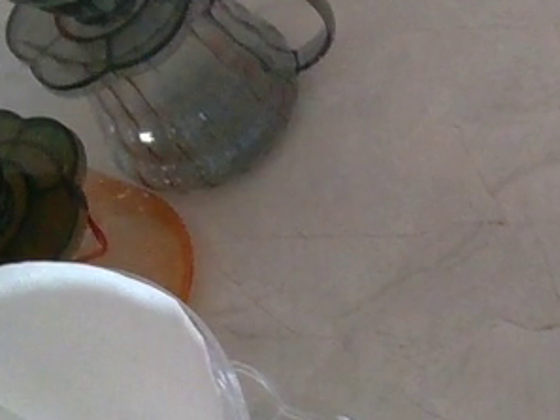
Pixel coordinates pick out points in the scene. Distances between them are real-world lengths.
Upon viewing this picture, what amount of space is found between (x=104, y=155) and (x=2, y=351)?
0.900ft

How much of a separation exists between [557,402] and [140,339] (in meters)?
0.194

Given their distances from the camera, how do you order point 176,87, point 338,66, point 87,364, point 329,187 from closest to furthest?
point 87,364 < point 176,87 < point 329,187 < point 338,66

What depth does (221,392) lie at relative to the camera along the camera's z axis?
14.9cm

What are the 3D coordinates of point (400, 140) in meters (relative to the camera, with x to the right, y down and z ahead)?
(0.061, -0.035, 0.369)

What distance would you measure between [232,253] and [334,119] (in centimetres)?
8.7

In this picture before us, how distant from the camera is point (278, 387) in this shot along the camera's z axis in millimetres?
335

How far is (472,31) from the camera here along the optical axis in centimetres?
38.3

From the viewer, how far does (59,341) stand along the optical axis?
168mm

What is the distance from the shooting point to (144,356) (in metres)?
0.161

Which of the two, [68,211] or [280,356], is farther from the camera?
[280,356]

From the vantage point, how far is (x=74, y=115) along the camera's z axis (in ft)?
1.522

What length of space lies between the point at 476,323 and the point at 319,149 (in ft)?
0.413

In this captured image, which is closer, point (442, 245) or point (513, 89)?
point (442, 245)

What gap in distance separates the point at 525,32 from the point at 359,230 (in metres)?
0.132

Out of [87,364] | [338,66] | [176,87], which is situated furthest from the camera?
[338,66]

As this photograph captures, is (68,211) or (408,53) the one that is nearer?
(68,211)

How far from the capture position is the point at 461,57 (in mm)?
378

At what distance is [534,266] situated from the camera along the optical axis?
313mm

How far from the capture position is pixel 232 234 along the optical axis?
383mm

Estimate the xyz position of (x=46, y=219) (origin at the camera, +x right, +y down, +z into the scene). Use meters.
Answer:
(-0.090, 0.004, 0.305)

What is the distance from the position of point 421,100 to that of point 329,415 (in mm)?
164

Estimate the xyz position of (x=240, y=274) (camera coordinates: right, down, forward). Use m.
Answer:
(-0.019, 0.032, 0.370)
